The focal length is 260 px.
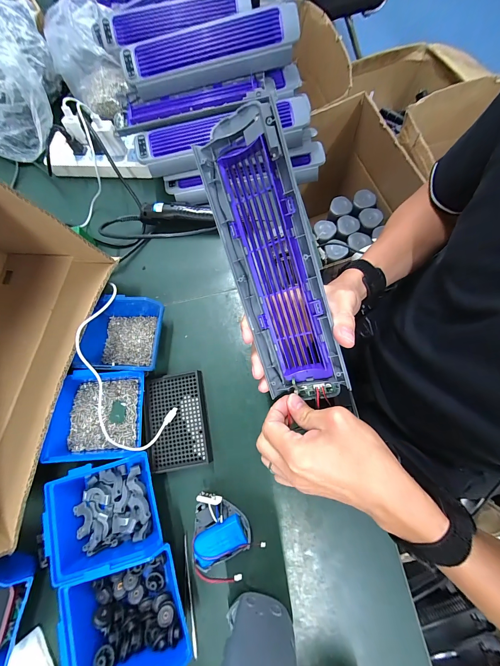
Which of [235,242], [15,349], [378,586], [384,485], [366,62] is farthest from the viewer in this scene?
[366,62]

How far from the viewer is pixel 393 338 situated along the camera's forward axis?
40.9 cm

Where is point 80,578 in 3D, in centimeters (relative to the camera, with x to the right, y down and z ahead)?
(-20.2, 29.3, 31.5)

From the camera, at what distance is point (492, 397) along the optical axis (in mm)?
261

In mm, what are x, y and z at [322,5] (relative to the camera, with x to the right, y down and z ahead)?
(285, -1288, 1034)

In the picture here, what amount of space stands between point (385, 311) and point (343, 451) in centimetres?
27.9

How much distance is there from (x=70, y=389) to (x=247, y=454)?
0.964ft

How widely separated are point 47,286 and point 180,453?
37.2 centimetres

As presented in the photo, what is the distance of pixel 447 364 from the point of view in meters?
0.314

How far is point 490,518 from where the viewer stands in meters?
0.537

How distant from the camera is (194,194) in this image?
50.2cm

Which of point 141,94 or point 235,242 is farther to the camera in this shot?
point 141,94

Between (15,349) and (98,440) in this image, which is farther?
(15,349)

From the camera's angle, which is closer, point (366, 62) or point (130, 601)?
point (130, 601)

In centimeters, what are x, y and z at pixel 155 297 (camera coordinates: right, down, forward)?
(-16.9, -6.4, 47.1)

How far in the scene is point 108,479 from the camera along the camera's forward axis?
387 mm

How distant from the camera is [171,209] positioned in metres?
0.476

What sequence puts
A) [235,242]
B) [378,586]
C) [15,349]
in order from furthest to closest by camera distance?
[15,349] > [378,586] > [235,242]

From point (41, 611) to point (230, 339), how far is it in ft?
1.531

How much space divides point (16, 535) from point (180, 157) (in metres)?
0.602

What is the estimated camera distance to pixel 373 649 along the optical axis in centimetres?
32.8

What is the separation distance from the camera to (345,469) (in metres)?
0.223

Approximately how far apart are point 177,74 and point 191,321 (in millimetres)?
435
